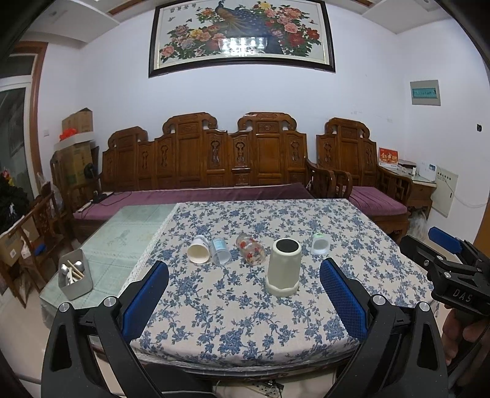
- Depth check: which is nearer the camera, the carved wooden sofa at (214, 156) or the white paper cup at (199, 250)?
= white paper cup
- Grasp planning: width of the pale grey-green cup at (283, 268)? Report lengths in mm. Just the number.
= 77
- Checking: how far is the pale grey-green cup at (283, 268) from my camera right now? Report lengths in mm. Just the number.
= 402
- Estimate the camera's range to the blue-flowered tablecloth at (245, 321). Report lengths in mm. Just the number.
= 370
